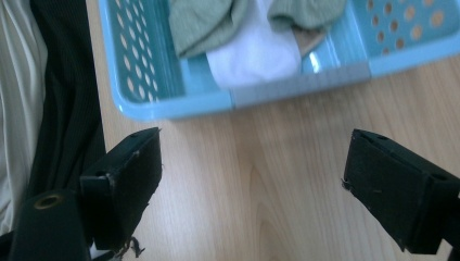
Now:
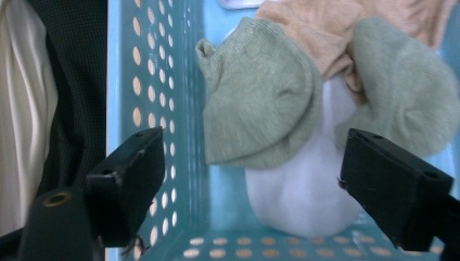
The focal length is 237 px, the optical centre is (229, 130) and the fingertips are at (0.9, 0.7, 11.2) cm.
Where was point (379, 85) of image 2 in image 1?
out of view
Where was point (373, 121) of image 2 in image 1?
out of view
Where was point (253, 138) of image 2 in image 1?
[206, 21]
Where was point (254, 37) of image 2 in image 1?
out of view
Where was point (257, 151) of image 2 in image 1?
[211, 30]
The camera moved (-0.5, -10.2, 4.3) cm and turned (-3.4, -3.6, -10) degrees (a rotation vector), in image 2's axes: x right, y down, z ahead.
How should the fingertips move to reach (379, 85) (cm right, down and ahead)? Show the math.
Match in image 1: out of view, so can't triangulate
Estimated depth ~ 12.7 cm
Right of the camera = (x - centre x) * depth / focal length = (379 - 229) * 12.7 / 237 = 8.0 cm
Down from the camera = (y - centre y) * depth / focal length = (85 - 130) * 12.7 / 237 = -2.4 cm
From the fingertips = (right, down, depth) - fingertips = (8.0, -2.4, 12.7) - (0.9, 0.7, 11.2) = (7.1, -3.1, 1.5) cm
Between the fingers? no
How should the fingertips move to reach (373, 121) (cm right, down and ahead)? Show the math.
Match in image 1: out of view, so can't triangulate
Estimated depth ~ 13.0 cm
Right of the camera = (x - centre x) * depth / focal length = (373 - 229) * 13.0 / 237 = 7.9 cm
Down from the camera = (y - centre y) * depth / focal length = (121 - 130) * 13.0 / 237 = -0.5 cm
From the fingertips = (right, down, depth) - fingertips = (7.9, -0.5, 13.0) - (0.9, 0.7, 11.2) = (7.0, -1.2, 1.8) cm
Between the fingers? no
